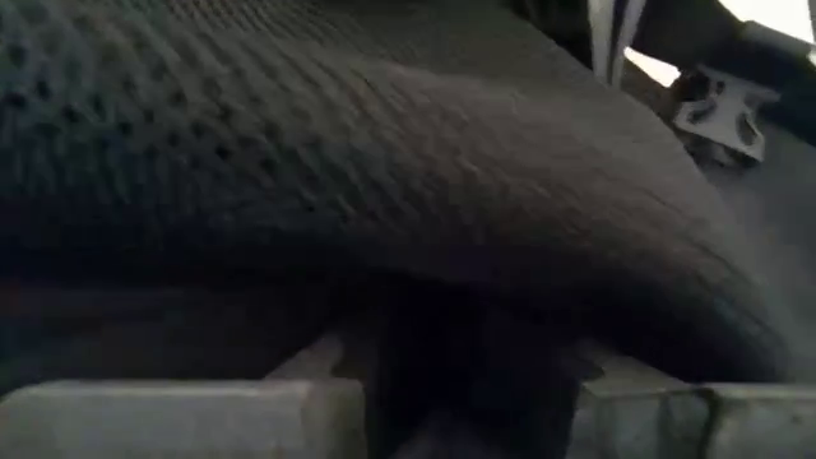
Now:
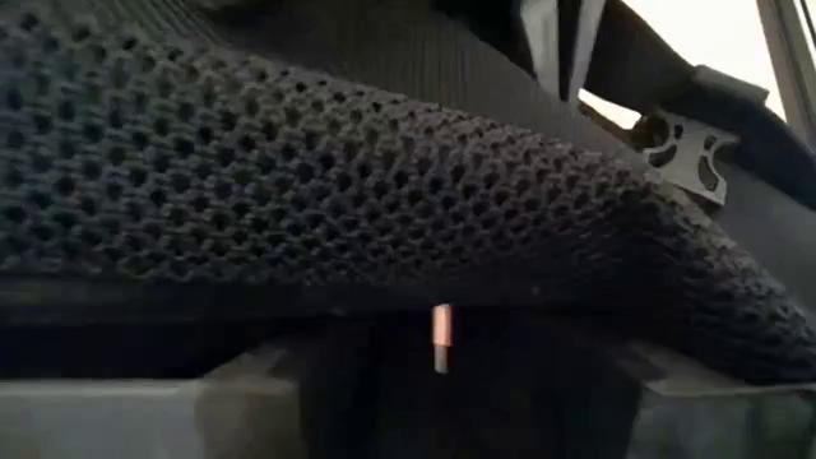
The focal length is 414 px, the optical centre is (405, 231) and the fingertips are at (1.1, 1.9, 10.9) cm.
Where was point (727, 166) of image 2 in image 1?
[767, 123]
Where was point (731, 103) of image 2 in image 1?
[774, 60]
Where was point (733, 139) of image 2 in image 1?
[774, 97]
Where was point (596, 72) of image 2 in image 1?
[643, 30]
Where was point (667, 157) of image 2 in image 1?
[706, 113]
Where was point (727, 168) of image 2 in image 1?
[767, 126]
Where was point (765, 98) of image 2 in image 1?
[808, 52]
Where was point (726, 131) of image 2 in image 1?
[767, 89]
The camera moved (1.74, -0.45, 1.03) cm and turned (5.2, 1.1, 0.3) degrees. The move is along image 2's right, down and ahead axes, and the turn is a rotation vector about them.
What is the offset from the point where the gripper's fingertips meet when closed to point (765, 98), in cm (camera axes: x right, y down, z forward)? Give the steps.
In image 1: (808, 52)
Lens distortion: small, but the point shifts too little to triangulate reliably
Estimated depth ≈ 13.9 cm
Right of the camera = (x - centre x) × depth / focal length = (765 - 405) × 13.9 / 414 = 12.1 cm
Down from the camera = (y - centre y) × depth / focal length = (98 - 231) × 13.9 / 414 = -4.5 cm
Offset = (right, down, depth) - fingertips = (12.1, -4.5, 13.9) - (1.1, 1.9, 10.9) = (11.0, -6.4, 3.0) cm
Is that point where the fingertips would close? no
